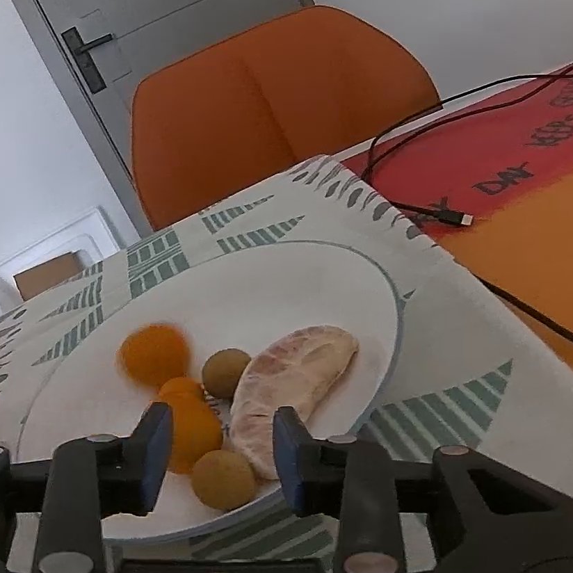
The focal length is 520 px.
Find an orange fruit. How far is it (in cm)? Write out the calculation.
Position in the image: (153, 354)
Endpoints: (123, 371), (186, 341)
Size in pixels = √((186 - 123)² + (371 - 341)²) = 70 px
True size ≈ 3.9 cm
Depth = focal length · true size / size in pixels = 520 · 3.9 / 70 = 29.0 cm
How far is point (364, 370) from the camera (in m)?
0.220
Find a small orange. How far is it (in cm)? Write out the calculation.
Position in the image: (179, 386)
Endpoints: (160, 388), (202, 389)
Size in pixels = √((202 - 160)² + (389 - 388)²) = 42 px
True size ≈ 2.2 cm
Depth = focal length · true size / size in pixels = 520 · 2.2 / 42 = 27.2 cm
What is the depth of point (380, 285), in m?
0.235
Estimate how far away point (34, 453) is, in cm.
24.6
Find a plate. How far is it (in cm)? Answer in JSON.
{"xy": [245, 298], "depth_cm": 31.1}
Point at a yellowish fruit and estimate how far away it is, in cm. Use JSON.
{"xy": [222, 480], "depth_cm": 19.5}
